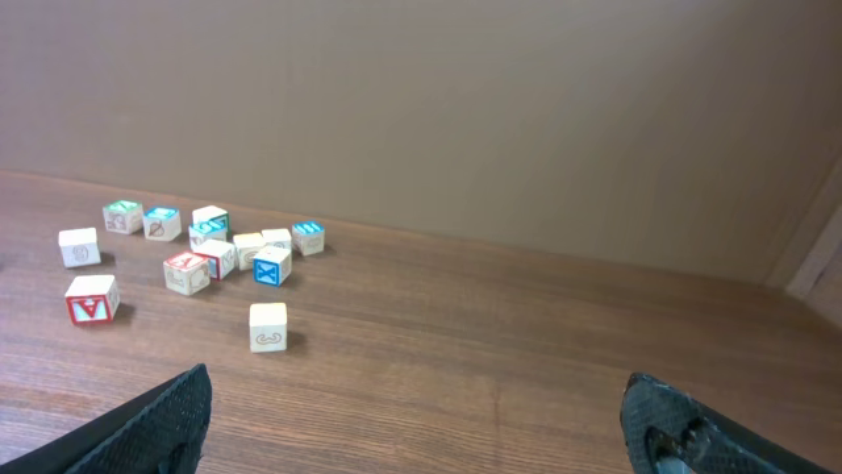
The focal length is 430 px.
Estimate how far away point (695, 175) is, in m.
0.587
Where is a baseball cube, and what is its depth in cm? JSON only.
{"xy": [124, 211], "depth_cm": 50.9}
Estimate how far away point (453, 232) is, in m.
0.645
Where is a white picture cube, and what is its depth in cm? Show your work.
Pixel: (267, 314)
Opposite edges: (267, 304), (267, 350)
Span in the image = 350 - 304 = 46 px
Physical span: about 3.9 cm
Distance from the camera = focal length * physical span / span in the image = 430 * 3.9 / 46 = 36.5 cm
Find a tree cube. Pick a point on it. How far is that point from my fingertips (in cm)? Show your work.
Where the fingertips would meet: pixel (416, 392), depth: about 9.5 cm
Tree cube: pixel (76, 241), depth: about 43.5 cm
Ahead = object depth - fingertip depth = 43.5 - 9.5 = 34.0 cm
Right of the fingertips: about -35.0 cm
Down from the fingertips: about -2.9 cm
Straight-line distance = sqrt(ahead^2 + right^2 + down^2) = sqrt(34.0^2 + (-35.0)^2 + (-2.9)^2) = 48.9 cm
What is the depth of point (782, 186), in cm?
58.5
